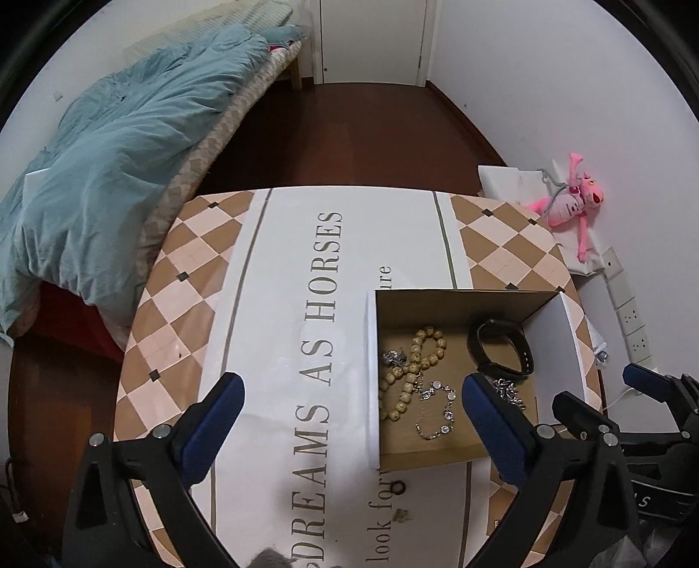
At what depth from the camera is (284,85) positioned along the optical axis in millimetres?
1613

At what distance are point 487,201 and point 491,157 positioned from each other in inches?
43.35

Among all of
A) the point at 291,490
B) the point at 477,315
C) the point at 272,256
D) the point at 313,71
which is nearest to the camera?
the point at 291,490

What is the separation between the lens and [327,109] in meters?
1.38

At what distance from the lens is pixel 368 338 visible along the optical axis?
0.551 ft

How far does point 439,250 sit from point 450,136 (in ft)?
4.50

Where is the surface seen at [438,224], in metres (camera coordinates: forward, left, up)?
(0.310, -0.108, 0.089)

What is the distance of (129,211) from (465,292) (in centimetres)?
39.7

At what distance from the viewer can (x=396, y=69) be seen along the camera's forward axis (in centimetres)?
156.6

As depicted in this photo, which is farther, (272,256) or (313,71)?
(313,71)

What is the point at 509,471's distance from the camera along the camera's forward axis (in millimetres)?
61

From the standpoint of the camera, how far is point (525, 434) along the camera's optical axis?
6.3 centimetres

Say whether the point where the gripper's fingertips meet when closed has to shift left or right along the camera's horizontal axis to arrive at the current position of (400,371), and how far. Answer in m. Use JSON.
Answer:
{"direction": "right", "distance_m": 0.042}

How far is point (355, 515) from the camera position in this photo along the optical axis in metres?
0.17

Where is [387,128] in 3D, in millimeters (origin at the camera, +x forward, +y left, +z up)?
(1260, -201, 928)

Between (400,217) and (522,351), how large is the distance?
207 millimetres

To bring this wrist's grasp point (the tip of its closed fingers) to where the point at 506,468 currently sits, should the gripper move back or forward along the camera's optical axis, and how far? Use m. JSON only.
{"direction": "back", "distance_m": 0.067}

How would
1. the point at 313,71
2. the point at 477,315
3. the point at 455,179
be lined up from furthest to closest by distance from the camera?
the point at 313,71
the point at 455,179
the point at 477,315

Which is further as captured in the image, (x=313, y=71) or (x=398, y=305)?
(x=313, y=71)

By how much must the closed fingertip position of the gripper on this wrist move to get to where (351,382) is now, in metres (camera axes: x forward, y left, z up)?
(0.092, -0.001, -0.039)

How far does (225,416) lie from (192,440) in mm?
23

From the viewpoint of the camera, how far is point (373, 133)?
3.997 ft

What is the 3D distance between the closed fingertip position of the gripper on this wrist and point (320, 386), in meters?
0.10

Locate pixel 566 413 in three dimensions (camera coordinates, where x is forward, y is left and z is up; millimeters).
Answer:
(107, -126, -68)

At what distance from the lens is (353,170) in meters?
1.05

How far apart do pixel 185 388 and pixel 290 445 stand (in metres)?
0.12

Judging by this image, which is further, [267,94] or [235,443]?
[267,94]
